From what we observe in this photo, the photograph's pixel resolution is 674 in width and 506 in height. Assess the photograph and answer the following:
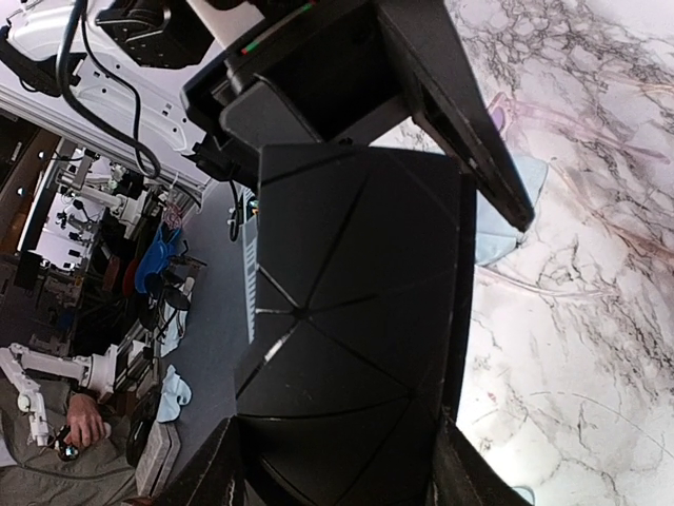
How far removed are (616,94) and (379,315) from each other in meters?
0.30

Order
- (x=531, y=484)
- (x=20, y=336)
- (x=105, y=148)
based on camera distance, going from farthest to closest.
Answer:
1. (x=20, y=336)
2. (x=105, y=148)
3. (x=531, y=484)

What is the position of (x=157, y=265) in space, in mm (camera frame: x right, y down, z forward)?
(-384, 33, 757)

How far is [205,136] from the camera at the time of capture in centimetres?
45.8

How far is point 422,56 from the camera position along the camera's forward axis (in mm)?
90

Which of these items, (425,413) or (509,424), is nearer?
(425,413)

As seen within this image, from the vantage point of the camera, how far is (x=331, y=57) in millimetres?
106

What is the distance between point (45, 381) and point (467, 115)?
3.857 feet

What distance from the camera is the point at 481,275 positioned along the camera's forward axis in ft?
0.88

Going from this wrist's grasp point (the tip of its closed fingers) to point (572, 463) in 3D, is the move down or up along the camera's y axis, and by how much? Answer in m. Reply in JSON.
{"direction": "down", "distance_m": 0.082}

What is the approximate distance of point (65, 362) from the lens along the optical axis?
2.670 feet

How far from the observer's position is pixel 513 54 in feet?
1.01

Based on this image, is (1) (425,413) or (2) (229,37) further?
(2) (229,37)

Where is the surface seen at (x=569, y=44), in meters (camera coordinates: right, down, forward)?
(0.233, -0.199, 0.260)

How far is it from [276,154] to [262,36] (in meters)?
0.06

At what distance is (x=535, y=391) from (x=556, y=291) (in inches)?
2.77

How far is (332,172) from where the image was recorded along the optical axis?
0.07 meters

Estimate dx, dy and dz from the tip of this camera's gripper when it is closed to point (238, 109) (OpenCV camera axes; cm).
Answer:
(-2.8, -9.4, 0.7)

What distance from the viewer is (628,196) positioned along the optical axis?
0.20 m

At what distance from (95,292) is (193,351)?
2.83 m

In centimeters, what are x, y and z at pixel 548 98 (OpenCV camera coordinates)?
(19.7, -13.6, 26.6)

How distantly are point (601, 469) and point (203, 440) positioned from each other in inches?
19.46

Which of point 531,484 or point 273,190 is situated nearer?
point 273,190

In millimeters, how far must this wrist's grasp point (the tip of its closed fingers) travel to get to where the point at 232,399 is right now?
404

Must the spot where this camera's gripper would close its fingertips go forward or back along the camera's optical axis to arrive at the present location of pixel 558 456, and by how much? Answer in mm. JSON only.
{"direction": "forward", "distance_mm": 81}

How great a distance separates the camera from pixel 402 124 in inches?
15.61

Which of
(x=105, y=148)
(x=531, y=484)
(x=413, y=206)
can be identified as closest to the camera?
(x=413, y=206)
